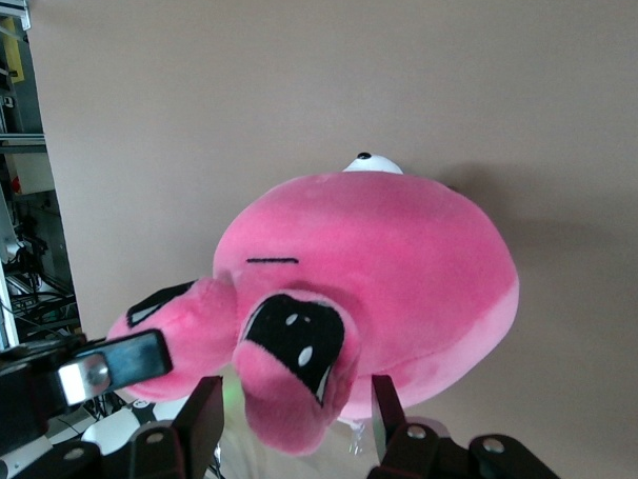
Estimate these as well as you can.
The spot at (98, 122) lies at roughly 103.3 centimeters from the camera.
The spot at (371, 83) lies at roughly 53.2 centimeters from the camera.
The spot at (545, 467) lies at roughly 9.5 centimeters from the camera.
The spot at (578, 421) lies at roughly 45.2 centimeters from the camera.
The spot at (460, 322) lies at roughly 18.9 centimeters from the camera.
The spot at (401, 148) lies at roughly 52.3 centimeters from the camera.
